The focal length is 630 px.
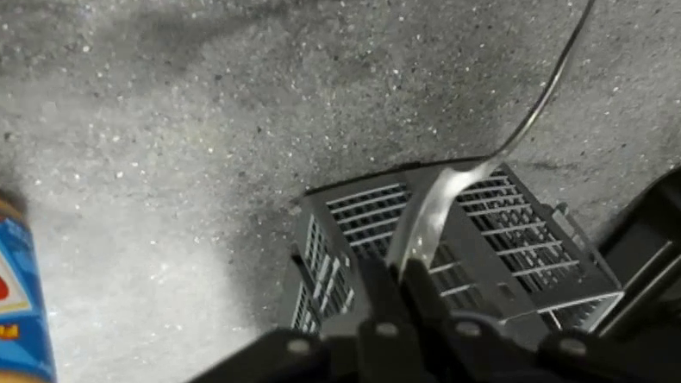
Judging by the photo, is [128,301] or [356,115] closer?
[356,115]

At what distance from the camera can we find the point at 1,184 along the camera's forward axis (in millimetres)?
285

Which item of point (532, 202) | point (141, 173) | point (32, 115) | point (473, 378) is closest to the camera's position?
point (473, 378)

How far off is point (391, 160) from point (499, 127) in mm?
75

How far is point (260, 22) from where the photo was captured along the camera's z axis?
0.286m

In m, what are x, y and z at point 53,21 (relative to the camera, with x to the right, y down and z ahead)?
(-0.114, -0.067, 0.244)

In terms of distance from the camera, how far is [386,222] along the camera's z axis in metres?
0.372

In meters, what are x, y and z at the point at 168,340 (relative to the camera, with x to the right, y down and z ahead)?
(-0.123, 0.106, 0.437)

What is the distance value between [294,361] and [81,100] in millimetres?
206

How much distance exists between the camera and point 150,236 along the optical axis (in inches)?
13.95

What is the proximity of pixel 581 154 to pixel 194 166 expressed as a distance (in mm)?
297

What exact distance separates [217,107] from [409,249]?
16.9 centimetres

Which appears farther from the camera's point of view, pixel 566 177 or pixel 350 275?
pixel 566 177

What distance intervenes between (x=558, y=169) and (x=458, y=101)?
14.6 cm

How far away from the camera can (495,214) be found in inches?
15.65

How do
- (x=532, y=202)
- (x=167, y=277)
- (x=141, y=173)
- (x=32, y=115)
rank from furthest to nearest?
(x=532, y=202), (x=167, y=277), (x=141, y=173), (x=32, y=115)

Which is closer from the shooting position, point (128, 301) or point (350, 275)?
point (350, 275)

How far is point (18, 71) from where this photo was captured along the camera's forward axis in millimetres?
252

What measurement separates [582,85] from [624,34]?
3.7 centimetres

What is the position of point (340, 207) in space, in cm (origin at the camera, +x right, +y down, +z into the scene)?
(-0.1, 1.0, 37.8)

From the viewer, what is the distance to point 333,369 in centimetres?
12.1

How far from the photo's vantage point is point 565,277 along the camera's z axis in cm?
36.7

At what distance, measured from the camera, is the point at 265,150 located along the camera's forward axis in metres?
0.344
